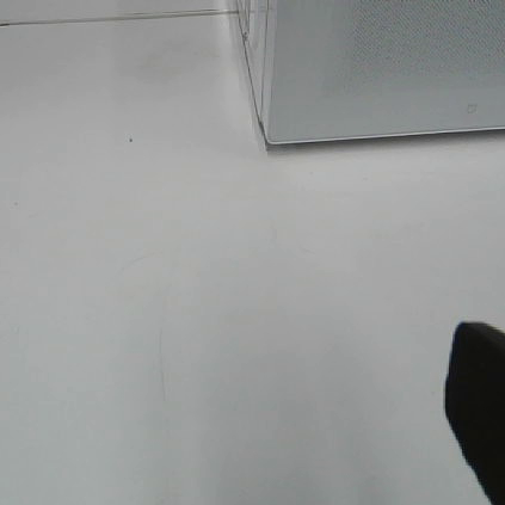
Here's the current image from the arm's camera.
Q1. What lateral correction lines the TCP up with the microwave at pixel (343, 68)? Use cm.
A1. For the microwave at pixel (343, 68): 10.6 centimetres right.

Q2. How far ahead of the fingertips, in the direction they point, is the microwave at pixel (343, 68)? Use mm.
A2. That'd be 395 millimetres.

